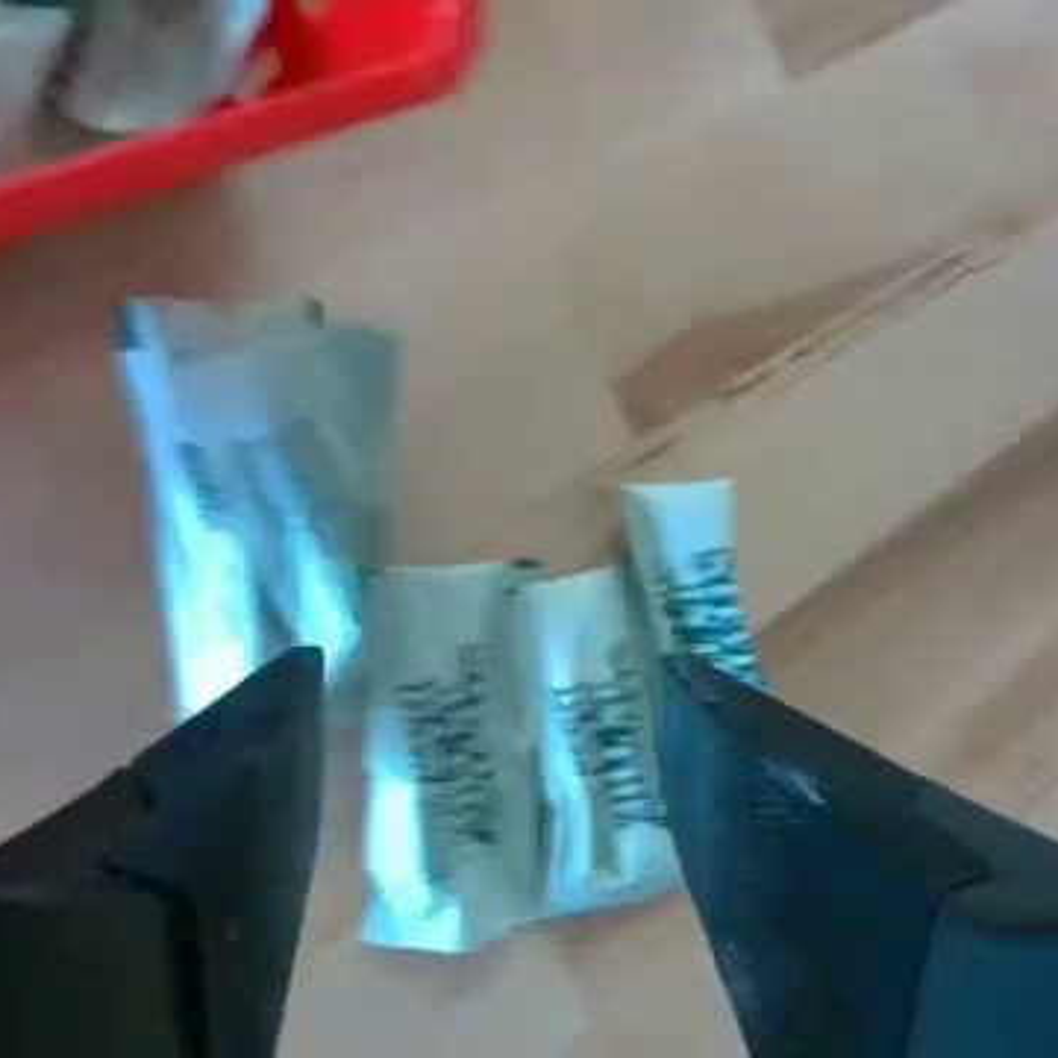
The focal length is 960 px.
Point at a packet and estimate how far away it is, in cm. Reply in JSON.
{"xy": [451, 836], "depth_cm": 15.0}
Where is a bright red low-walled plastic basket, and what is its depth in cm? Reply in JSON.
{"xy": [345, 48], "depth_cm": 10.6}
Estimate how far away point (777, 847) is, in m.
0.077
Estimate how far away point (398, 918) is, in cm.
15.2
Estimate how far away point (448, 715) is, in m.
0.150
